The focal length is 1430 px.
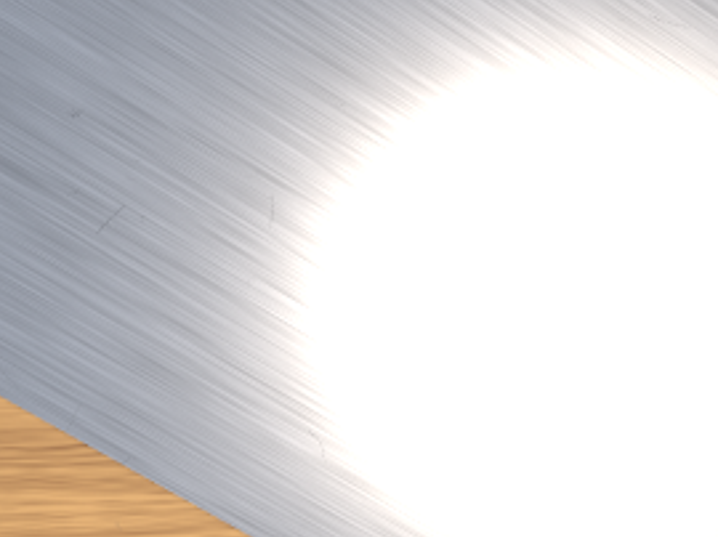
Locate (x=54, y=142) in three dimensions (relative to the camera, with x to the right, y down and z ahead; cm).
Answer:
(-7.0, -2.9, 32.5)

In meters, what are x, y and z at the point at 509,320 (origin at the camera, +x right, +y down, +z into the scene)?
(0.036, 0.013, 0.350)

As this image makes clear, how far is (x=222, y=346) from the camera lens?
33.4 cm

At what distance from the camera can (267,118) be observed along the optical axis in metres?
0.336

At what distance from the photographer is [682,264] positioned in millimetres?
360

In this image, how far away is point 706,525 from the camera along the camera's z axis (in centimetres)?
36.2

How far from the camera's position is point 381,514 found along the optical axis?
13.49 inches

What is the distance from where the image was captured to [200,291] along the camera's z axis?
0.333 m

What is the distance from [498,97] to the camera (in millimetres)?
349

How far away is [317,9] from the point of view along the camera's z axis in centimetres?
33.9

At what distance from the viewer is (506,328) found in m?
0.350
